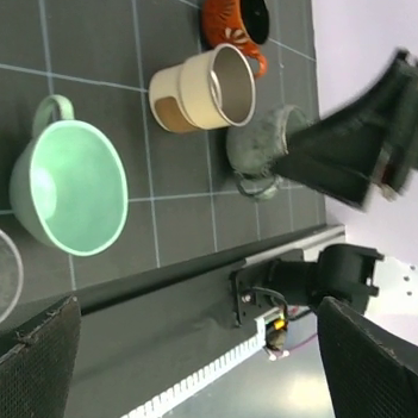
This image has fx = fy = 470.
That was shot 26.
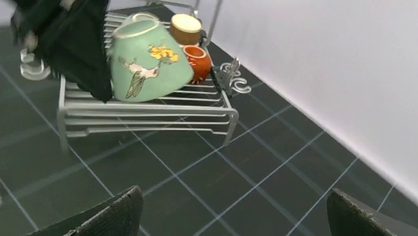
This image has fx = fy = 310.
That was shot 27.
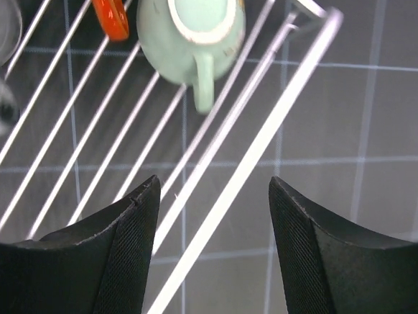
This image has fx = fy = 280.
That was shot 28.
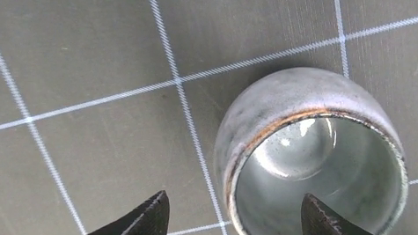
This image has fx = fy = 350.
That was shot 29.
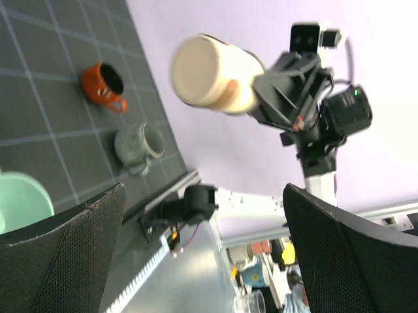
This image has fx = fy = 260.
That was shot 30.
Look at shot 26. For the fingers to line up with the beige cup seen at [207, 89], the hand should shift 0.006 m to the right.
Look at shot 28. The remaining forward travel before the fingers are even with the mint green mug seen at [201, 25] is 0.085 m.
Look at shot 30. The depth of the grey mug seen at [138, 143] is 0.524 m.
